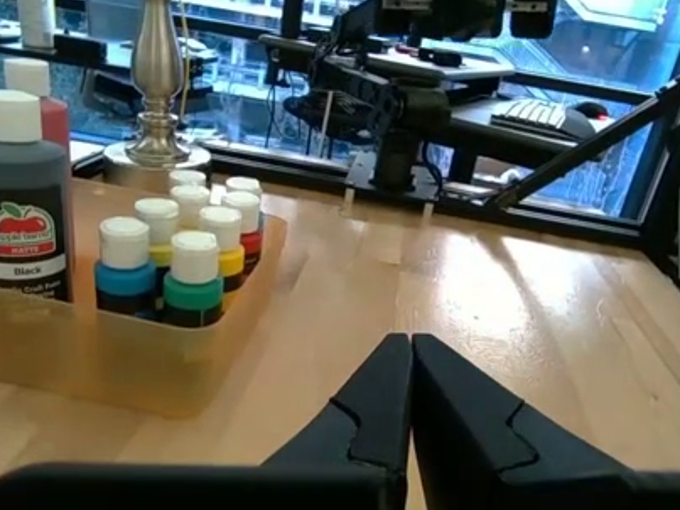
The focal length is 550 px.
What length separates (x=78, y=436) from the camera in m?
0.299

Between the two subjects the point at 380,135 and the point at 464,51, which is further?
the point at 464,51

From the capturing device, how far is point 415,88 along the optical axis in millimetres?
679

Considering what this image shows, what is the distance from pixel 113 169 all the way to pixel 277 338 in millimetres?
359

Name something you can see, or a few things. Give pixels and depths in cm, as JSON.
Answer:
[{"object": "black bottle", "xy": [12, 198], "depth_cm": 28.8}]

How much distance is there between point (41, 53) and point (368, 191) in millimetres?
1712

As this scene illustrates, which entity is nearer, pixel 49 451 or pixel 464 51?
pixel 49 451

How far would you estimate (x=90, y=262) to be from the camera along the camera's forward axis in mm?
469

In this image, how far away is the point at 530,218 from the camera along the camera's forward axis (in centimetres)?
73.3

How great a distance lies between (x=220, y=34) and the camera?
11.138ft

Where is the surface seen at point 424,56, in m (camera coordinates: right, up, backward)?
(0.112, 0.263, -0.724)

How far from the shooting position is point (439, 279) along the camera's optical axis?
552 mm

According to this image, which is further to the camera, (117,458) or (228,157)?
(228,157)

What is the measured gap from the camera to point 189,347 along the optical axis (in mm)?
292

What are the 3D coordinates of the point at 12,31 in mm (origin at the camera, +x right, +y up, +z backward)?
(-1227, 839, -2078)

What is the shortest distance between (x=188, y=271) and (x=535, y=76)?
137.73 inches

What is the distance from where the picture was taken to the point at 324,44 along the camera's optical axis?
2.867 feet

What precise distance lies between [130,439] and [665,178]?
69.6 cm
